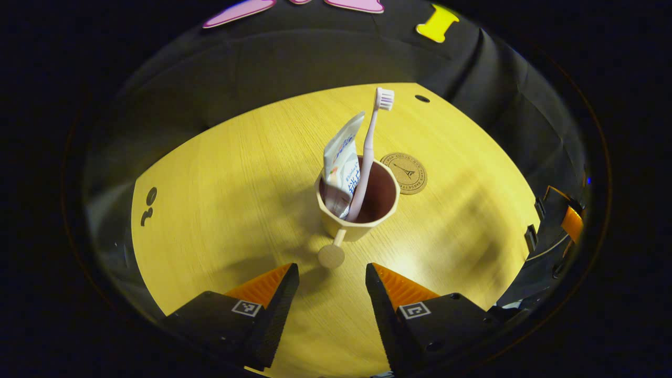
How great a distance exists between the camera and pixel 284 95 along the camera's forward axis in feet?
1.092

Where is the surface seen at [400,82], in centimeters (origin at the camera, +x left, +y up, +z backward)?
(-23.8, 45.5, -45.5)

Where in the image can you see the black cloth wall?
[294, 58]

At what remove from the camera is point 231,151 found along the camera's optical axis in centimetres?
27.4

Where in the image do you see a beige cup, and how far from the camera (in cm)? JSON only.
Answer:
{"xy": [350, 226], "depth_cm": 12.4}

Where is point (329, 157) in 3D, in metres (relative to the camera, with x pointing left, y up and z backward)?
(0.003, 0.022, -0.091)

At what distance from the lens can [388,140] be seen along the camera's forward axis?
12.14 inches

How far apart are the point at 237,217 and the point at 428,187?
31.4 centimetres

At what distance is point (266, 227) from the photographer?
0.704 feet

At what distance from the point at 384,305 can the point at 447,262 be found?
191mm

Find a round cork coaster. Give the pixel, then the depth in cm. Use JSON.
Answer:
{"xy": [404, 172], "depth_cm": 27.2}

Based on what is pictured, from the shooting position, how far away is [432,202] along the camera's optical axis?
24.7cm

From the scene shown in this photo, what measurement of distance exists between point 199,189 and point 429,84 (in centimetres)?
85.1

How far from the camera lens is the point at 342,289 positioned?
0.180 m

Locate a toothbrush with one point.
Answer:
[370,141]

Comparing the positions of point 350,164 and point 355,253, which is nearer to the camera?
point 350,164

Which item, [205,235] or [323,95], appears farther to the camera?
[323,95]

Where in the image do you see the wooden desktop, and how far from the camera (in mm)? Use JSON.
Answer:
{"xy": [220, 189], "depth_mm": 236}

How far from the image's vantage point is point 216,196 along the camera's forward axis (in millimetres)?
230

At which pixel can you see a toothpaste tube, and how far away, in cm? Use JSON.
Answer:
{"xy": [342, 159], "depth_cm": 10.8}

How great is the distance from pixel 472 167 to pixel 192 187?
1.962 feet

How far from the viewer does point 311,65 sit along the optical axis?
10.53 inches

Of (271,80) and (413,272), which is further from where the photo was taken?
(271,80)
